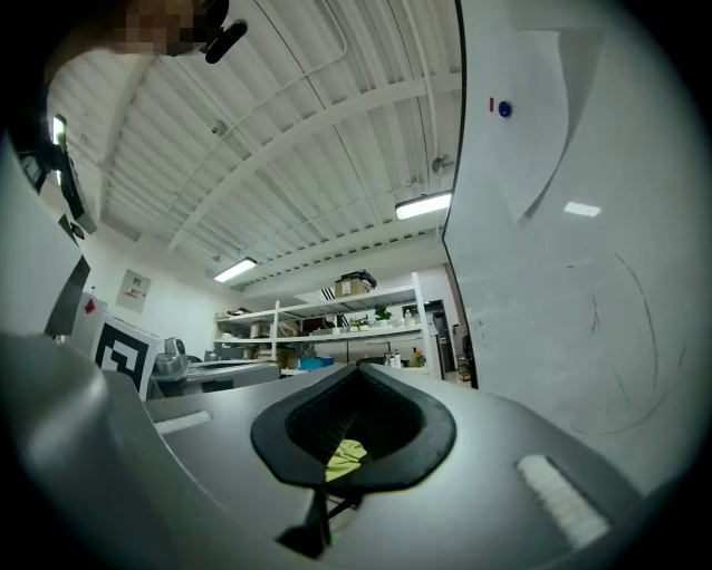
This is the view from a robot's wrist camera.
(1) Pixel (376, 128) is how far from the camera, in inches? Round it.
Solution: 44 inches
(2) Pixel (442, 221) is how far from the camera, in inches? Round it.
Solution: 85 inches
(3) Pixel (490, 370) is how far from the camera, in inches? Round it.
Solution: 16 inches
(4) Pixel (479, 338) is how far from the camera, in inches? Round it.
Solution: 19 inches
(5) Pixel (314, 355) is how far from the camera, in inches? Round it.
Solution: 80 inches
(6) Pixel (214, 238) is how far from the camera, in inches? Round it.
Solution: 87 inches
